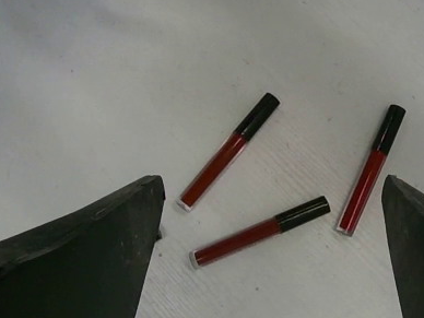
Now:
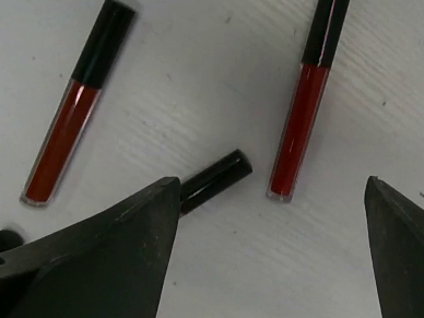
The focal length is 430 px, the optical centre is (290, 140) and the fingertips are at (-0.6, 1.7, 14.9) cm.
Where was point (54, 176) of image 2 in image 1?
[200, 191]
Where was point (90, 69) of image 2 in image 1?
[247, 128]
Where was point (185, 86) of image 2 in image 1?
[296, 152]
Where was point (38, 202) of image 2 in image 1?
[186, 207]
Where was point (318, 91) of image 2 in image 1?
[378, 168]
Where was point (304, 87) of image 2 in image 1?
[369, 164]
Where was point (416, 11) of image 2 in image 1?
out of view
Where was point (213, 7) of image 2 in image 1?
[322, 110]
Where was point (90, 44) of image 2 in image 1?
[251, 114]
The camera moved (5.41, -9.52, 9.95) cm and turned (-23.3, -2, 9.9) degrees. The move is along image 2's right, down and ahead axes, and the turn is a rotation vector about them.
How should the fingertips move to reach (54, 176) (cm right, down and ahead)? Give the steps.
Match in image 1: (200, 191)
Lens distortion: small
Without the rotation = (200, 191) rotated by (23.3, 2, -9.9) degrees = (208, 28)
Shift in x = 208 - 54 = 154 px
Pixels from centre = 208 - 290 = -82 px
Depth = (focal length * move right - pixels from centre * move ahead) / shift = (430 * 5.41 - (-82) * 9.95) / 154 = (2326.3 - (-815.9)) / 154 = 3142.2 / 154 = 20.4 cm
Right of the camera = (x - centre x) * depth / focal length = (54 - 290) * 20.4 / 430 = -11.2 cm
Down from the camera = (y - centre y) * depth / focal length = (176 - 140) * 20.4 / 430 = 1.7 cm
From the fingertips = (right, down, depth) - fingertips = (-11.2, 1.7, 20.4) - (-0.6, 1.7, 14.9) = (-10.6, 0.0, 5.5) cm
Is that point where the fingertips would close? no
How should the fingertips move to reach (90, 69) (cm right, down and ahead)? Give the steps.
Match in image 1: (247, 128)
Lens distortion: small
Without the rotation = (247, 128) rotated by (23.3, 2, -9.9) degrees = (241, -51)
Shift in x = 241 - 90 = 151 px
Pixels from centre = 241 - 290 = -49 px
Depth = (focal length * move right - pixels from centre * move ahead) / shift = (430 * 5.41 - (-49) * 9.95) / 151 = (2326.3 - (-487.55)) / 151 = 2813.85 / 151 = 18.6 cm
Right of the camera = (x - centre x) * depth / focal length = (90 - 290) * 18.6 / 430 = -8.7 cm
Down from the camera = (y - centre y) * depth / focal length = (69 - 140) * 18.6 / 430 = -3.1 cm
From the fingertips = (right, down, depth) - fingertips = (-8.7, -3.1, 18.6) - (-0.6, 1.7, 14.9) = (-8.1, -4.8, 3.7) cm
Is that point where the fingertips would close? no
